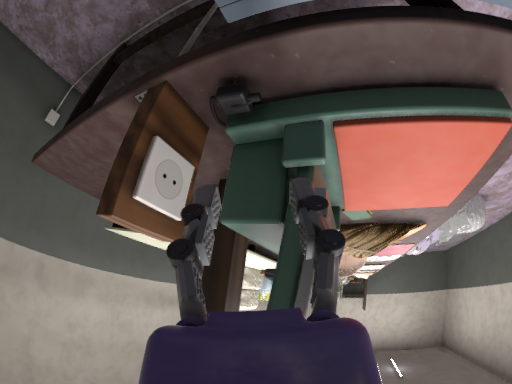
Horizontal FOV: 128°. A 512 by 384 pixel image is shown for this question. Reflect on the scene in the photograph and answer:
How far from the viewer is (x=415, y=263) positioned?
16.304 ft

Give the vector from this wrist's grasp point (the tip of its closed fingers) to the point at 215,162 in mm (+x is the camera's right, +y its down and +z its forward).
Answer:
(-88, -72, 363)

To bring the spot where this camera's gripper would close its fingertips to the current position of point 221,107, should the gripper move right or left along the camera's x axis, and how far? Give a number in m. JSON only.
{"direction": "left", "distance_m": 0.042}

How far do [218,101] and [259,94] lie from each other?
0.050 m

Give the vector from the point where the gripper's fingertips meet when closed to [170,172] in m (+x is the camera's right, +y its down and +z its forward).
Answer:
(-0.108, -0.033, 0.149)

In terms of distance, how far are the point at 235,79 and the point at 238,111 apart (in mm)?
44

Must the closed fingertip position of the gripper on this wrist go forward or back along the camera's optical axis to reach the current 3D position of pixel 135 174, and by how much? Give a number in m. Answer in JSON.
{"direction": "forward", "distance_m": 0.106}

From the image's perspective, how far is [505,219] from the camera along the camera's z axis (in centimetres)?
214.2

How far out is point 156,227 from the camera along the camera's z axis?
0.263 meters

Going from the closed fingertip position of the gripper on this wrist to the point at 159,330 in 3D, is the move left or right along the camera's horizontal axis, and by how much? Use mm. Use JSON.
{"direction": "left", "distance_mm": 26}

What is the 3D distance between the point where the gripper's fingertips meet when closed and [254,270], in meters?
1.563

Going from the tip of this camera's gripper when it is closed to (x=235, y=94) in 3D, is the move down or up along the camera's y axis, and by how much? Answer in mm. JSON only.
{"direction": "up", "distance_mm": 121}

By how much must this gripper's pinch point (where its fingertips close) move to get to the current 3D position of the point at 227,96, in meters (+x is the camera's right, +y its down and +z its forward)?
(-0.033, -0.120, 0.123)

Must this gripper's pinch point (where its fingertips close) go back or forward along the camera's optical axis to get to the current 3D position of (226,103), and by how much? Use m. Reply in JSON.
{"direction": "forward", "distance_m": 0.133}

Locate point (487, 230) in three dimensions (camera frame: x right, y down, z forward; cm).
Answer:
(436.5, 72.6, 270.9)

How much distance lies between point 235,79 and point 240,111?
0.146 ft

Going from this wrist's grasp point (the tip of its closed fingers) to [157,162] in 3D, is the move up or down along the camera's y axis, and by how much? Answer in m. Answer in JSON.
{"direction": "up", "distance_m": 0.043}

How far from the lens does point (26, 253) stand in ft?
2.754

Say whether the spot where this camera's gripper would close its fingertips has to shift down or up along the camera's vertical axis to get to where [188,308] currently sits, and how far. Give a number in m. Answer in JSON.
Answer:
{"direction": "down", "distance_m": 0.035}

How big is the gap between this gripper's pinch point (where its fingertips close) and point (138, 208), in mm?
173
